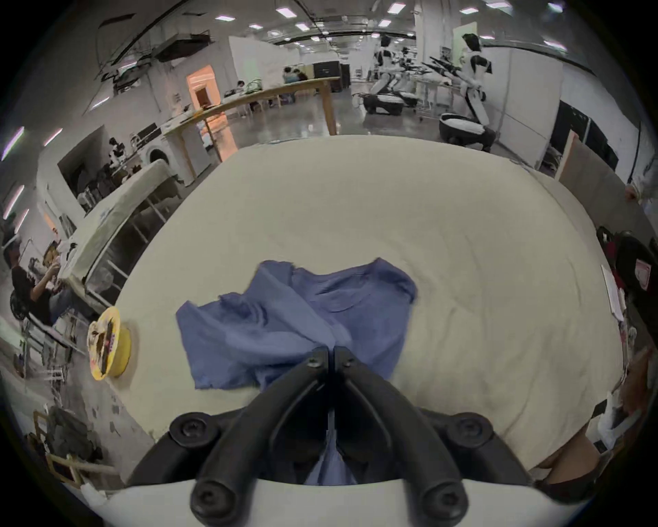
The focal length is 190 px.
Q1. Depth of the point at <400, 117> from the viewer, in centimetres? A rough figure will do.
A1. 261 cm.

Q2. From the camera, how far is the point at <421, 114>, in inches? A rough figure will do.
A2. Around 110 in.

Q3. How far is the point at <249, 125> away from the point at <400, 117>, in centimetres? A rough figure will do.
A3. Somewhere around 346 cm.

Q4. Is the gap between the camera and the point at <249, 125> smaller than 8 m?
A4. Yes

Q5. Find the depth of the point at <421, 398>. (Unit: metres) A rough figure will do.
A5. Roughly 0.20 m from the viewpoint.

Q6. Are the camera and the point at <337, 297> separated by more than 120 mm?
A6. Yes

